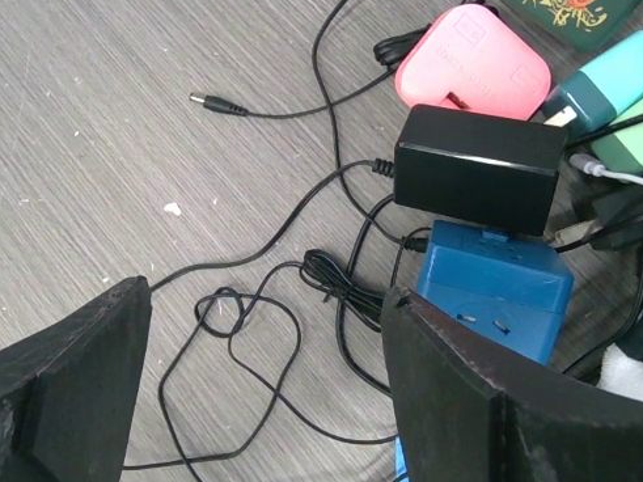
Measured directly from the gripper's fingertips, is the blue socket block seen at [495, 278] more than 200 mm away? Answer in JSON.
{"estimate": false}

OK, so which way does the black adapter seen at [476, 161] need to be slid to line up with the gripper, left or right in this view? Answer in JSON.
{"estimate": "left"}

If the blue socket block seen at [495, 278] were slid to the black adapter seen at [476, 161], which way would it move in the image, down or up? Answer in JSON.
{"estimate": "up"}

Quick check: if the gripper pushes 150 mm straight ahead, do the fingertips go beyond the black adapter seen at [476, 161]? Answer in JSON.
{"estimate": true}

